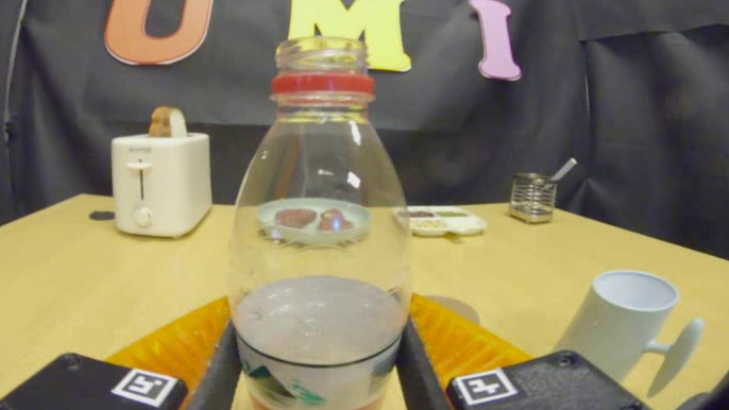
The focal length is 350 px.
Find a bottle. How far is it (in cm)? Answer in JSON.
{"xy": [320, 274], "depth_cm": 9.2}
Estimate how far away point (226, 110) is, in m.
0.766
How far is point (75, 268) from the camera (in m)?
0.329
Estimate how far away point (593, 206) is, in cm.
93.5
